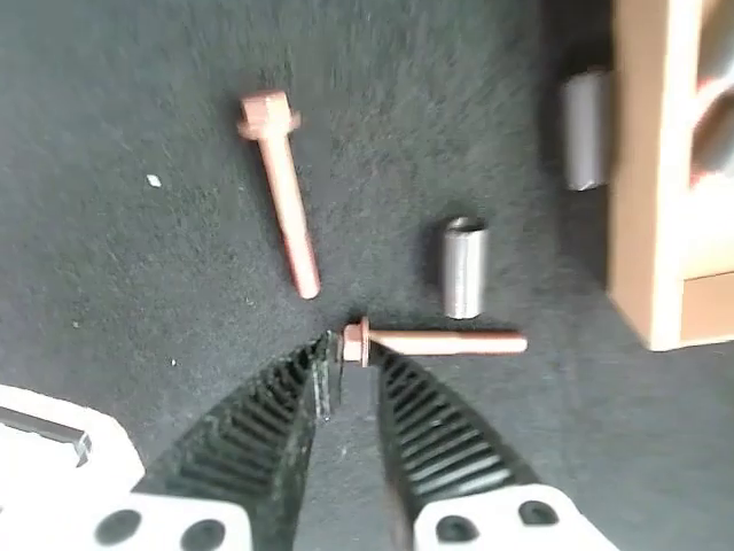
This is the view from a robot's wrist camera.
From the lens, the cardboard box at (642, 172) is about 161 millimeters away.
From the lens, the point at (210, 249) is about 207 millimeters away.
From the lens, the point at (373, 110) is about 184 millimeters away.
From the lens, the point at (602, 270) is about 208 millimeters away.
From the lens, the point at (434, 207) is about 199 millimeters away.
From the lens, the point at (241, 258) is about 209 millimeters away.
